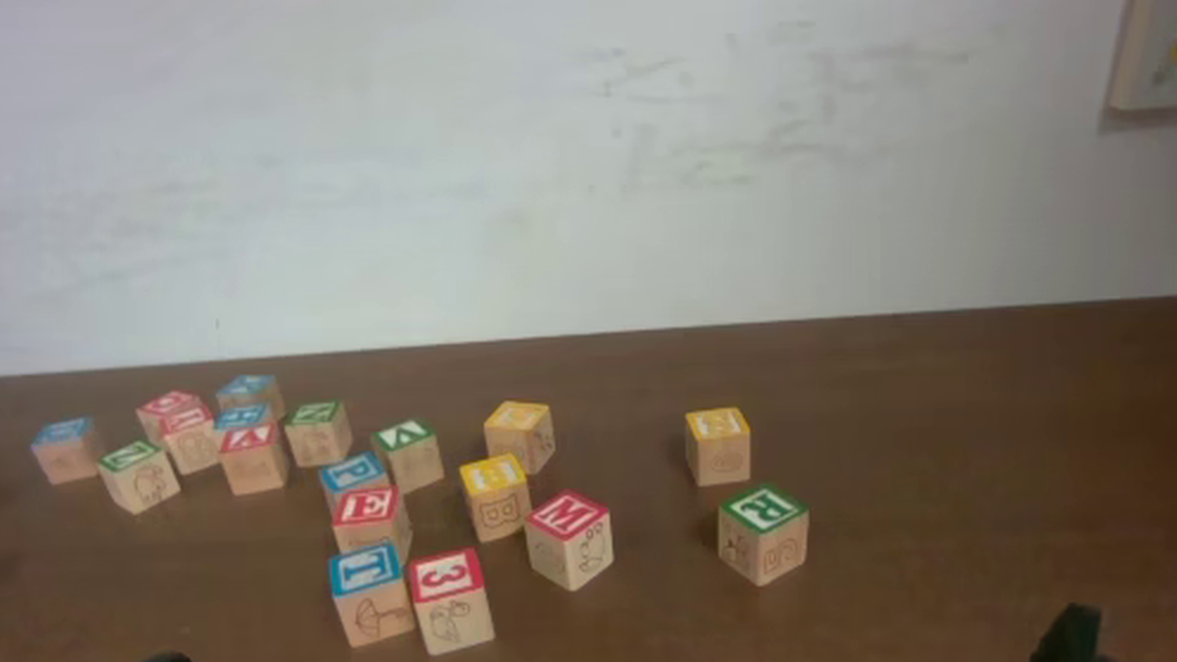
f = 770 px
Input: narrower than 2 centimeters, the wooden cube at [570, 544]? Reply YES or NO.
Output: NO.
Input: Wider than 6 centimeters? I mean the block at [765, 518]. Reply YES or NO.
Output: NO.
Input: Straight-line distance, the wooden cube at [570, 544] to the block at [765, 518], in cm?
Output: 8.9
